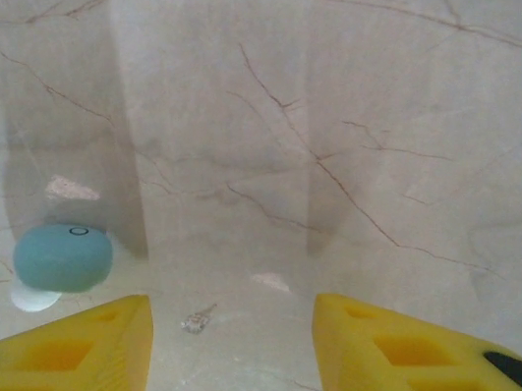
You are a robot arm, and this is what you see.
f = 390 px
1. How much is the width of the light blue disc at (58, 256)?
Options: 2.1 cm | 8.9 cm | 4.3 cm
2.1 cm
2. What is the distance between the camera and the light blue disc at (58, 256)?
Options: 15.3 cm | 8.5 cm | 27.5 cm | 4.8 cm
8.5 cm
